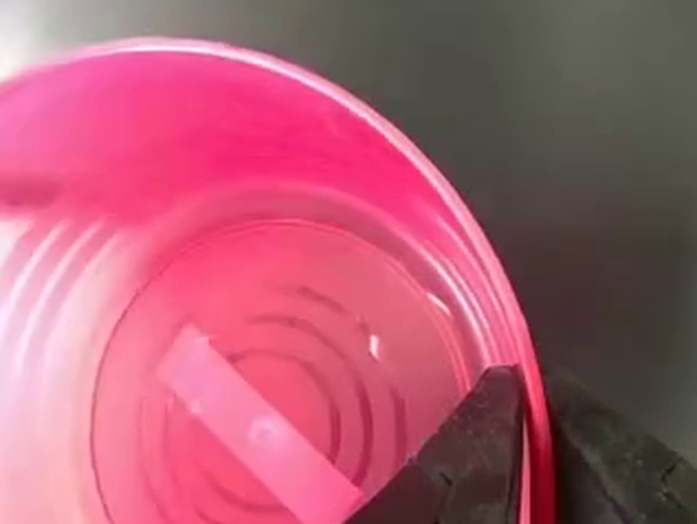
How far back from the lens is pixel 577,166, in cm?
Approximately 22.9 centimetres.

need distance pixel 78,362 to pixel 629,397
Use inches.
Approximately 6.6 inches.

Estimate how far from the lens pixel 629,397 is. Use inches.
Approximately 8.9 inches.

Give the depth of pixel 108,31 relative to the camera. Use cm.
Approximately 30.5 centimetres.

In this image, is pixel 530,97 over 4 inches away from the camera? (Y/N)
Y.

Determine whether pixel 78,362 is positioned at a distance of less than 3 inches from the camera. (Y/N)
N.

